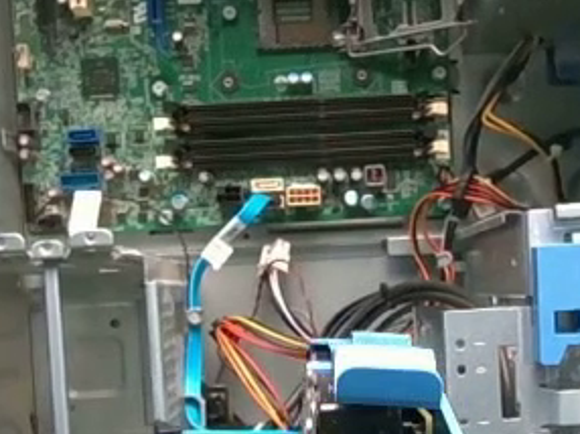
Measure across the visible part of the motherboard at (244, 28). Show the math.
Real span ~ 24.8 cm
Edge pixels: (15, 28), (461, 28)
Span in pixels = 461 - 15 = 446 px
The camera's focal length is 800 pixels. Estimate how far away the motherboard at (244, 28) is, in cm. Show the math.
Distance = focal length * real span / span in pixels = 800 * 24.8 / 446 = 44.5 cm
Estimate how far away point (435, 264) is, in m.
0.450
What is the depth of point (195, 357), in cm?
39.7
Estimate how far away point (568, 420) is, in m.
0.305
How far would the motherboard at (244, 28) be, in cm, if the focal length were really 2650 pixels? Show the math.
Distance = focal length * real span / span in pixels = 2650 * 24.8 / 446 = 147.4 cm
